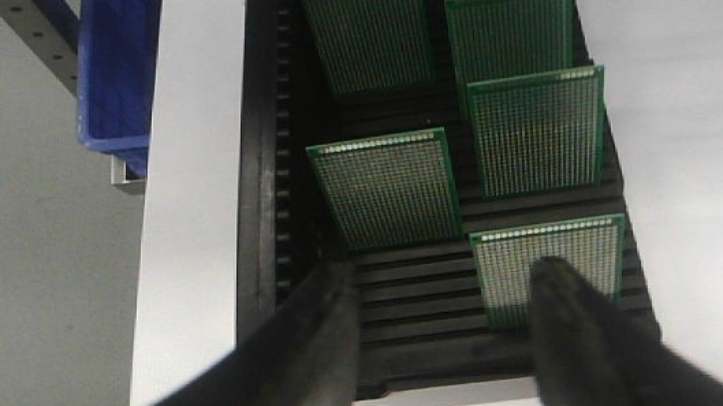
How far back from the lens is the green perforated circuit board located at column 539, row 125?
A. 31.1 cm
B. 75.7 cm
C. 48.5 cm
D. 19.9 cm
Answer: A
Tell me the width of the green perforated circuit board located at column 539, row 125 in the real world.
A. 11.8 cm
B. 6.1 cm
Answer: B
